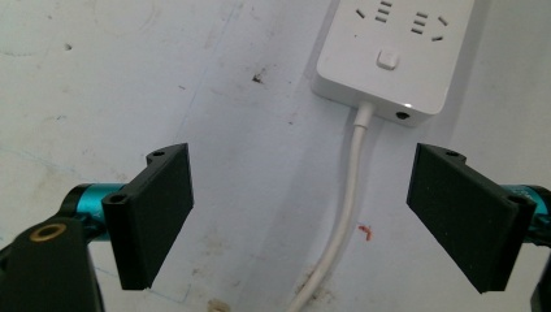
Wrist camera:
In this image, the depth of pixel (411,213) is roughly 196 mm.
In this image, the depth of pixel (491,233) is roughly 71 mm.
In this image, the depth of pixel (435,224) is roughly 94 mm.
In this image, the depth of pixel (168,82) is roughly 218 mm.
